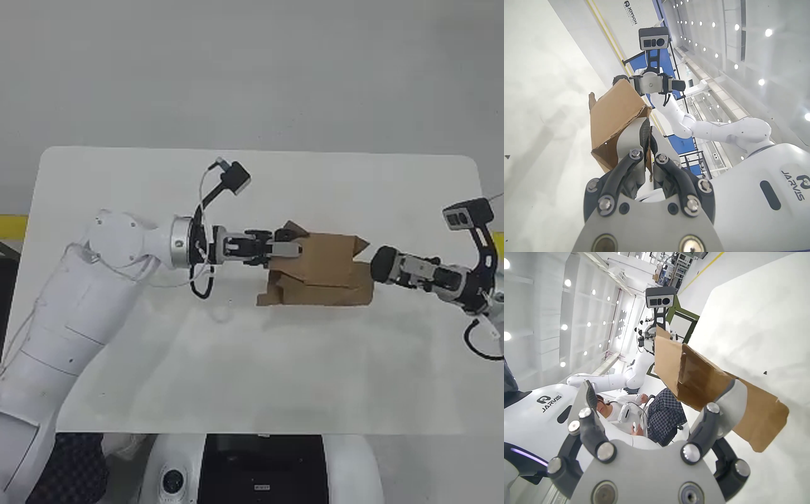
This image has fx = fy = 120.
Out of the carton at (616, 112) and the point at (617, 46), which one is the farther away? the point at (617, 46)
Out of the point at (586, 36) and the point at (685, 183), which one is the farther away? the point at (586, 36)
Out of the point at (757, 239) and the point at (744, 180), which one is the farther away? the point at (744, 180)
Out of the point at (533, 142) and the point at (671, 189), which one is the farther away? the point at (533, 142)
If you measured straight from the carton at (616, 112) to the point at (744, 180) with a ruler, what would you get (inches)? approx. 15.5in
